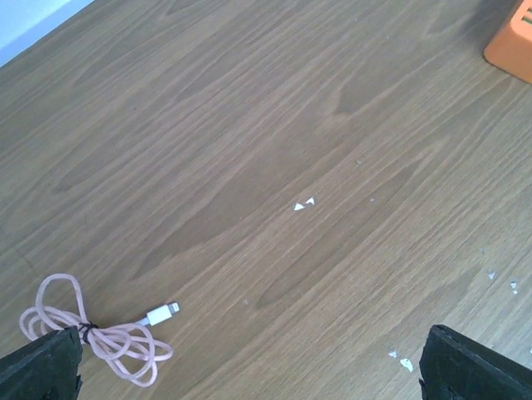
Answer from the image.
**Looking at this frame, how far are the fingertips from the orange power strip at (515, 50)? Tell me briefly.**
The distance separating the orange power strip at (515, 50) from the fingertips is 307 mm.

